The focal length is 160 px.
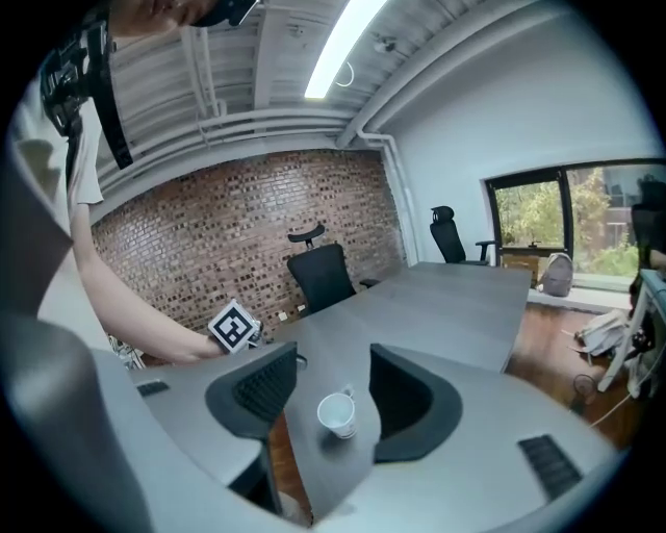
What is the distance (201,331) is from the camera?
55.56 inches

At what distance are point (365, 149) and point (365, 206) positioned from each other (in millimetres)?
983

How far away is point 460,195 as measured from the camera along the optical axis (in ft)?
4.689

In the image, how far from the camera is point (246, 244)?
5.177 feet

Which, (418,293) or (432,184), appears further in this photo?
(432,184)

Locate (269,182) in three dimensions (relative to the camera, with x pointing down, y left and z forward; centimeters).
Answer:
(-96.5, 76.0, 162.0)

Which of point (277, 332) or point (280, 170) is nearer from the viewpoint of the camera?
point (277, 332)

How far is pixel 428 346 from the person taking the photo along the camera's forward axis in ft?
1.343

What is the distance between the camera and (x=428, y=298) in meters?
0.657

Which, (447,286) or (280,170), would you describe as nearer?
(447,286)

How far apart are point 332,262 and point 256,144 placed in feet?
5.644

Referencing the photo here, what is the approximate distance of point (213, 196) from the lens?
4.563 ft

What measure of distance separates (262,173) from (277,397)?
2.066m

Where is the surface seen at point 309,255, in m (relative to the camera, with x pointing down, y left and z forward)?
(-0.086, 0.207, 1.285)

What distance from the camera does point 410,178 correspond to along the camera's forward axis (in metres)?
1.881

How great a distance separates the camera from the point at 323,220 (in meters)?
1.903

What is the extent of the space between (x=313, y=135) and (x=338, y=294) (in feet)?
6.840

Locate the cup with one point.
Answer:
(336, 414)
